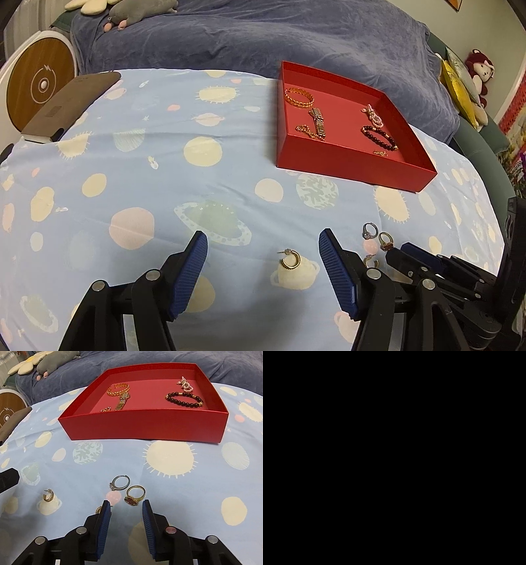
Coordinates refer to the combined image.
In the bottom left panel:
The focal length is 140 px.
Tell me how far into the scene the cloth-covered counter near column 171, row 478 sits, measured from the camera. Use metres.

0.153m

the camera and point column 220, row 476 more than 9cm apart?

yep

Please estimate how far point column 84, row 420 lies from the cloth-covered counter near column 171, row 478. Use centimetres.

14.0cm

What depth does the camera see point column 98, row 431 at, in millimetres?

202mm

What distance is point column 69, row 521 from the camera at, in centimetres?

13.8cm

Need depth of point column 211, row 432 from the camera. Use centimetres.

15.6cm

